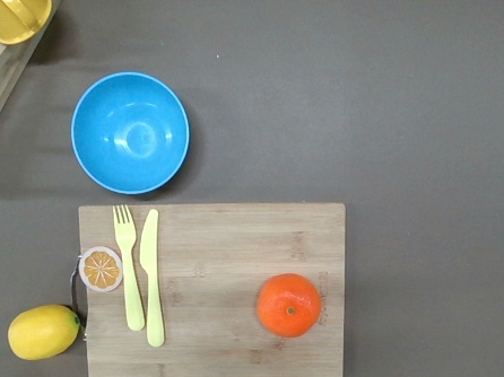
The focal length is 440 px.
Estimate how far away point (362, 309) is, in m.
0.555
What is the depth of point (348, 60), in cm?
52.2
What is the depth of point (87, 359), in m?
0.573
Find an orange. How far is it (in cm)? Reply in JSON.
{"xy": [288, 299], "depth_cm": 48.9}
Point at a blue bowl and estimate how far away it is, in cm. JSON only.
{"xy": [130, 130], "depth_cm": 52.6}
